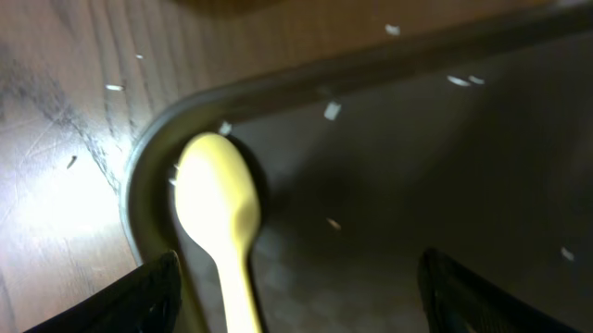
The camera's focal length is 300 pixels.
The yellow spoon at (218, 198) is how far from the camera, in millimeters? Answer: 130mm.
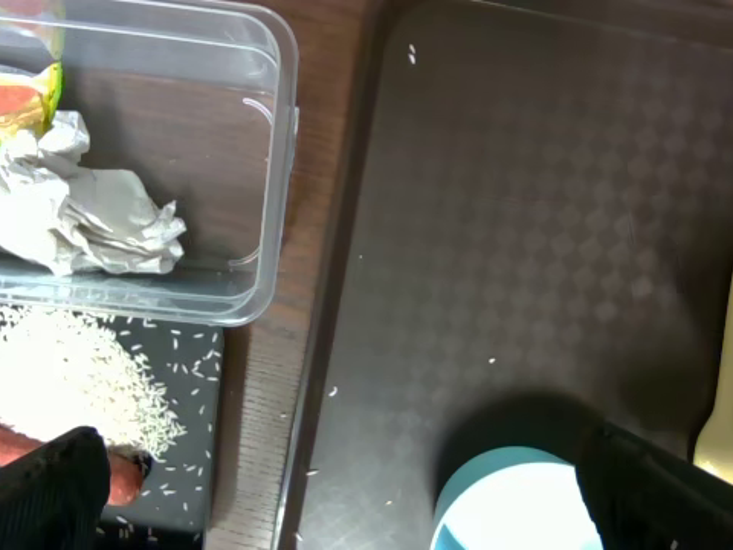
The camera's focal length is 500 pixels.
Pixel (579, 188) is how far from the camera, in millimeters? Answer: 308mm.
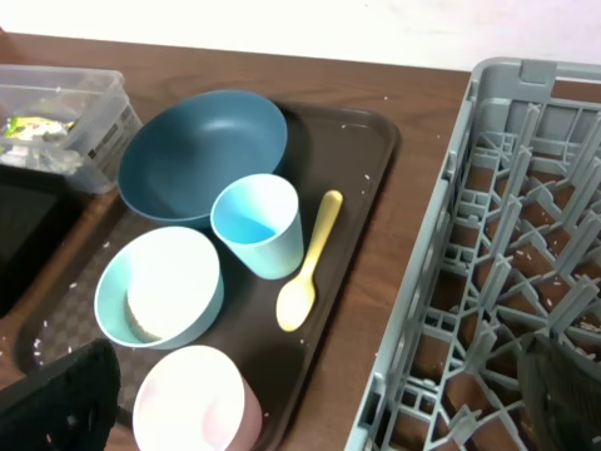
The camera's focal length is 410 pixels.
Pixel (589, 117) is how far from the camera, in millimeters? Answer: 383mm.
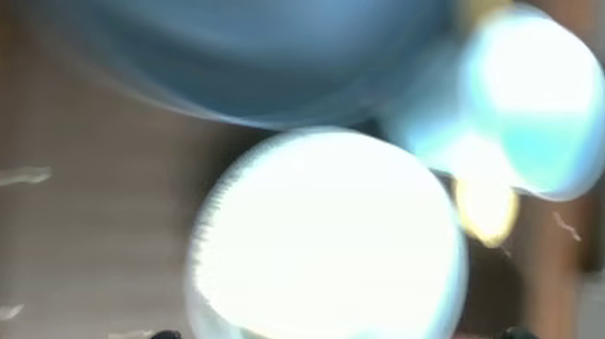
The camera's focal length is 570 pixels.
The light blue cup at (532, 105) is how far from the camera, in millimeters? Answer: 265mm.
